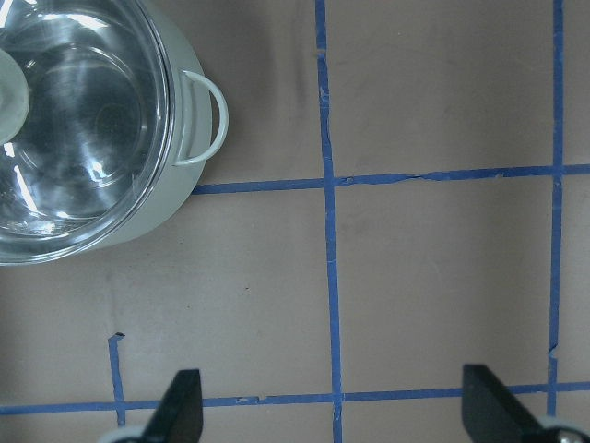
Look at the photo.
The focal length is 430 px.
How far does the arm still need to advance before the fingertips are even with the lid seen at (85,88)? 25.6 cm more.
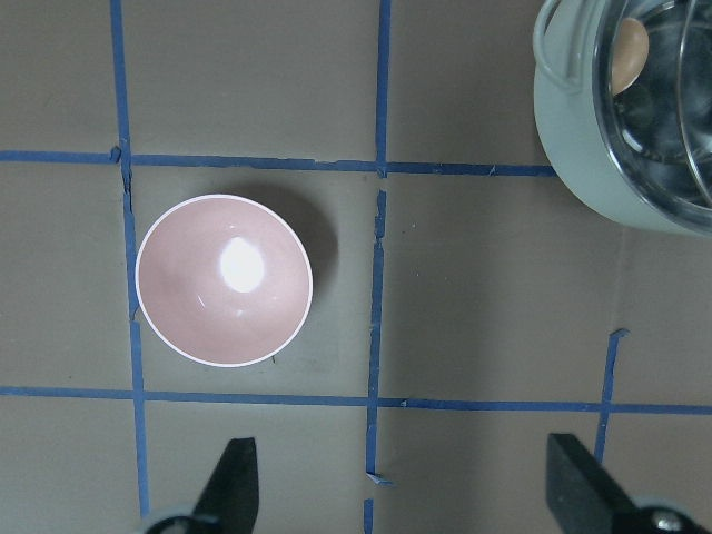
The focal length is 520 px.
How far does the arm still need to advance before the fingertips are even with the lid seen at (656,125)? 28.9 cm more.
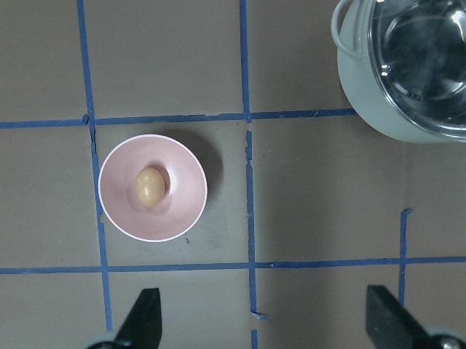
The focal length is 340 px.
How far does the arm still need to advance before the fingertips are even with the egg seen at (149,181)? 32.9 cm more.
